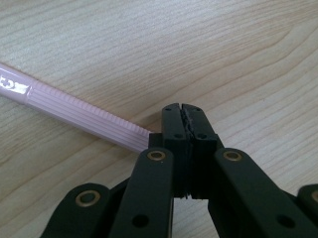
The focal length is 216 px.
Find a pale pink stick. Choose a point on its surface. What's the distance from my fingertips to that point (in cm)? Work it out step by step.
Where the fingertips would meet: pixel (178, 131), depth ≈ 11.2 cm
Pale pink stick: pixel (55, 102), depth ≈ 9.5 cm
Forward = object depth - fingertip depth = 9.5 - 11.2 = -1.7 cm
Right of the fingertips ≈ -5.6 cm
Down from the fingertips ≈ -1.4 cm
Distance = √(forward² + right² + down²) = √((-1.7)² + (-5.6)² + (-1.4)²) = 6.0 cm
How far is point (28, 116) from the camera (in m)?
0.098
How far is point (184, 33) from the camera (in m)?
0.110
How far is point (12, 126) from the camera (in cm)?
9.7
